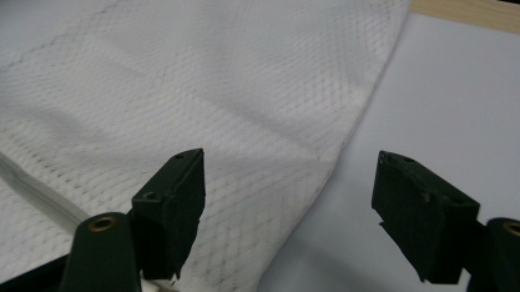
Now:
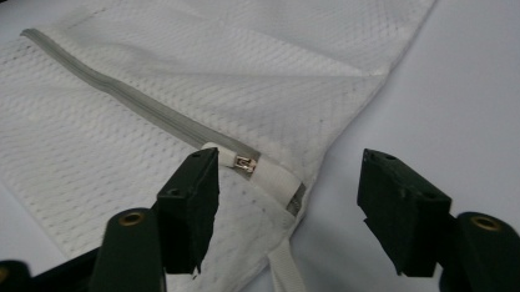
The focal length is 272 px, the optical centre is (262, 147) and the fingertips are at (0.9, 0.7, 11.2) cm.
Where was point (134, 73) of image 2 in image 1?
[47, 160]
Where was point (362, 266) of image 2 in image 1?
out of view
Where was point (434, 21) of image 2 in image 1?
[390, 80]
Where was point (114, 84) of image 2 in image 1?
[22, 177]
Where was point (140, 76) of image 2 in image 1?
[54, 168]
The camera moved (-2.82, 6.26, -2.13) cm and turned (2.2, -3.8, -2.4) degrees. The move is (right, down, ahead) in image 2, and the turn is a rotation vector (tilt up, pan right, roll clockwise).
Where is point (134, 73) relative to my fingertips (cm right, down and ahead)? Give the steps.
Same point in image 1: (47, 160)
Lens distortion: small
Without the rotation = (47, 160) rotated by (-2.2, 3.8, 2.4) degrees = (74, 161)
Parallax in y = 161 - 73 = 88 px
Pixels from centre = 161 - 147 = 14 px
Depth = (focal length · move down - pixels from centre · move ahead) / parallax = (272 · 6.26 - 14 · (-2.13)) / 88 = (1702.72 - (-29.82)) / 88 = 1732.54 / 88 = 19.7 cm
Right of the camera = (x - centre x) · depth / focal length = (134 - 262) · 19.7 / 272 = -9.3 cm
Down from the camera = (y - centre y) · depth / focal length = (73 - 147) · 19.7 / 272 = -5.4 cm
Offset = (right, down, depth) - fingertips = (-9.3, -5.4, 19.7) - (0.9, 0.7, 11.2) = (-10.2, -6.1, 8.5) cm
If I closed now, would that point be between the fingertips? no
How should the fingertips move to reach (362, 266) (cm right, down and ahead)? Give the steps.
Same point in image 1: out of view, so can't triangulate
Estimated depth ≈ 12.1 cm
Right of the camera = (x - centre x) · depth / focal length = (362 - 262) · 12.1 / 272 = 4.4 cm
Down from the camera = (y - centre y) · depth / focal length = (266 - 147) · 12.1 / 272 = 5.3 cm
Offset = (right, down, depth) - fingertips = (4.4, 5.3, 12.1) - (0.9, 0.7, 11.2) = (3.5, 4.6, 0.9) cm
If I closed now, would that point be between the fingertips? no
